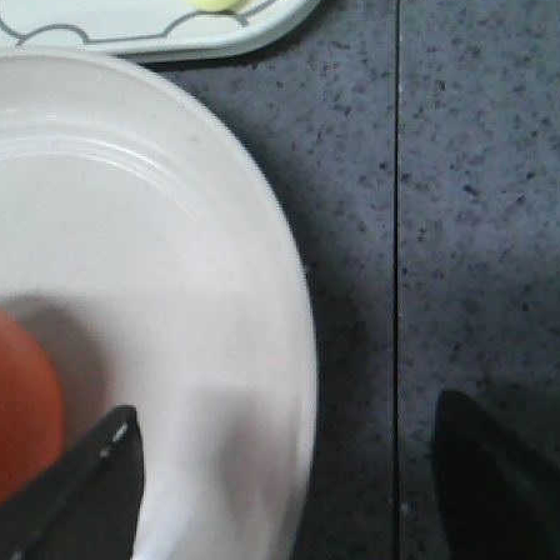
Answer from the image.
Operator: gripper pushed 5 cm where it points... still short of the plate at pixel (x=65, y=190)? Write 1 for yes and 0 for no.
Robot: 1
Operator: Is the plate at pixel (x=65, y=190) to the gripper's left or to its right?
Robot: left
